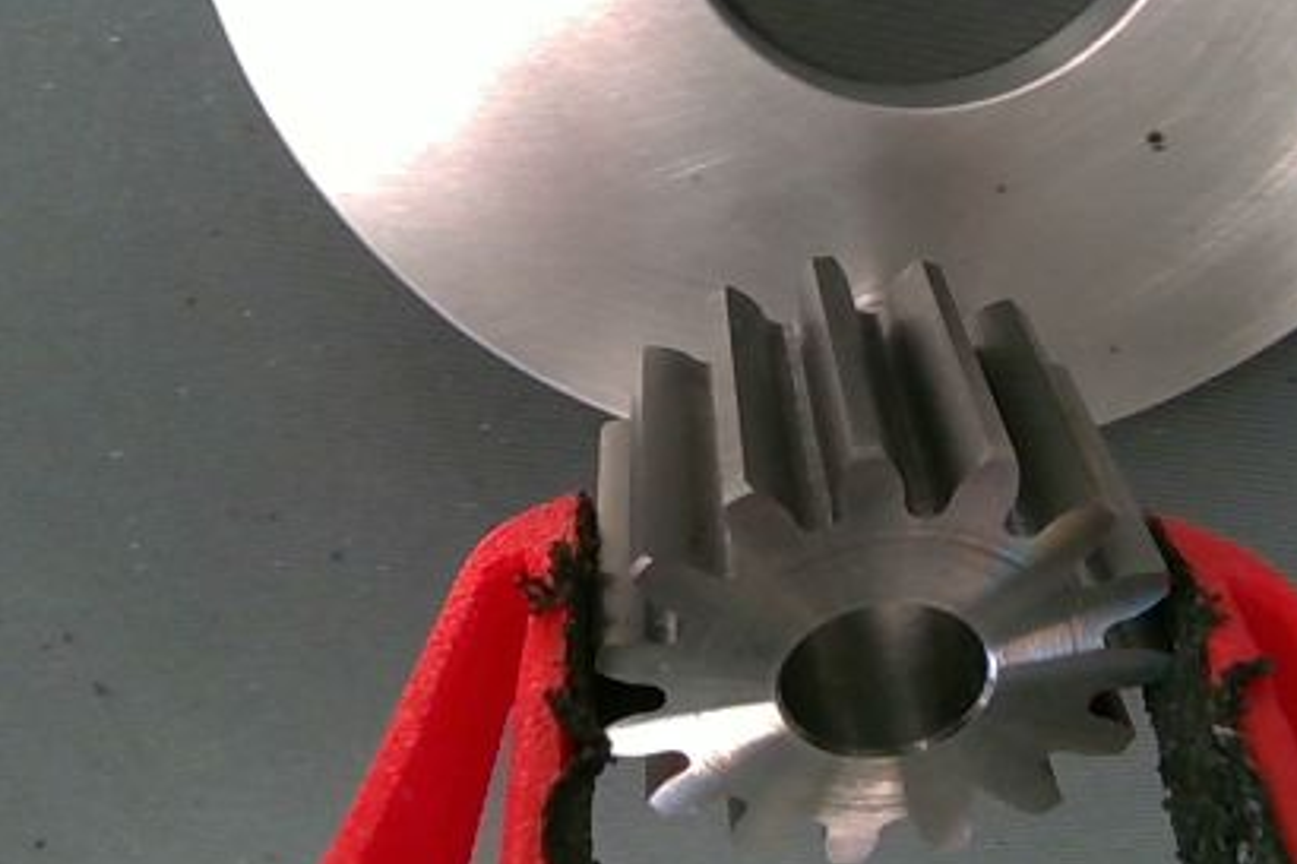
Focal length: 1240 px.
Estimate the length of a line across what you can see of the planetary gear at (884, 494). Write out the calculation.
True size ≈ 4.0 cm
Edge pixels: (881, 298), (890, 823)
Size in the image = √((890 − 881)² + (823 − 298)²) = 525 px
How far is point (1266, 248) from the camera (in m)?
0.132
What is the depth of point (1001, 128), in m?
0.124
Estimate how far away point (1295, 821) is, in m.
0.068
